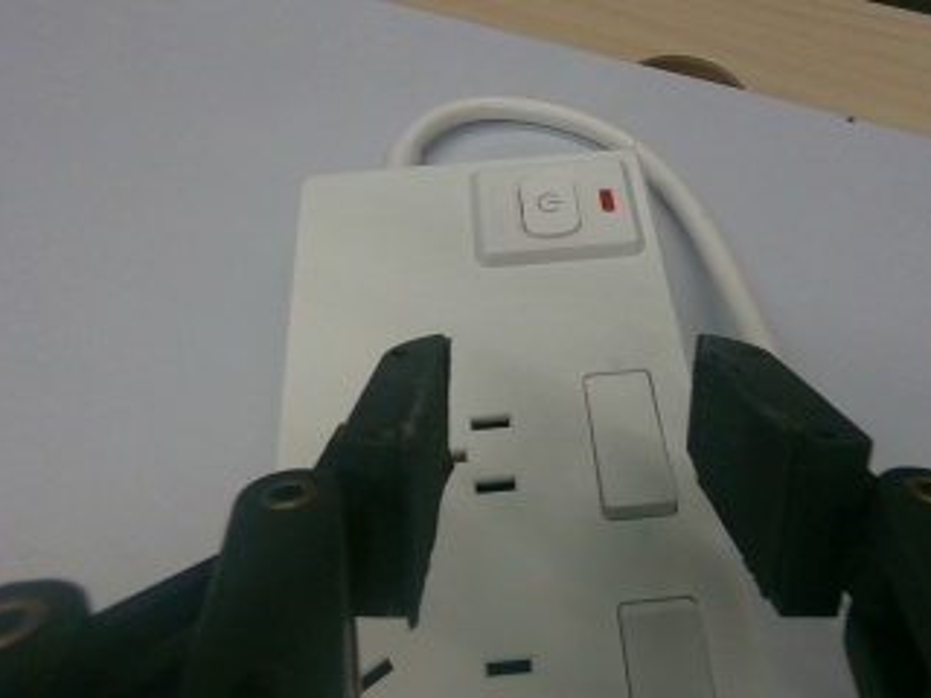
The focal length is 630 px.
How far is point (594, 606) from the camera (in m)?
0.109
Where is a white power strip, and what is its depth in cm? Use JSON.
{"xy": [589, 588], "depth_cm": 11.1}
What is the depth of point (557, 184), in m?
0.150
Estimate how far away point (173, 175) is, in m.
0.193
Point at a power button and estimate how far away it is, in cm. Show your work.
Pixel: (548, 190)
Endpoints: (521, 208), (575, 200)
Span in the image = √((575 − 521)² + (208 − 200)²) = 55 px
Physical span ≈ 1.3 cm
Distance = focal length × physical span ÷ span in the image = 630 × 1.3 ÷ 55 = 14.9 cm
